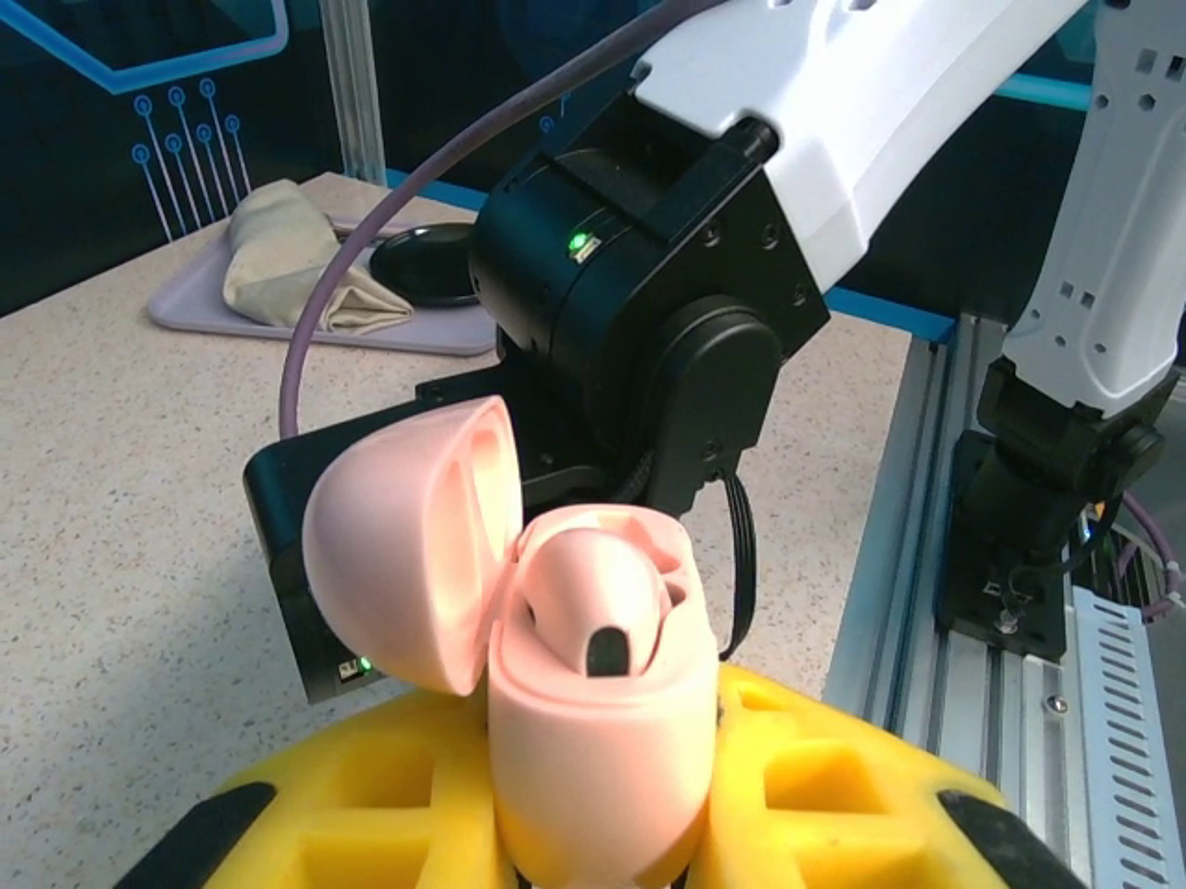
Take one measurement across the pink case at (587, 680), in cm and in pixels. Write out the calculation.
Physical size: about 4.6 cm
Opposite edges: (391, 428), (699, 824)
Size in the image = sqrt((699 - 391)^2 + (824 - 428)^2) = 502 px
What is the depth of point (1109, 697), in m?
0.395
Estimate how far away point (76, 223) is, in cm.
63.8
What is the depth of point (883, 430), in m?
0.567
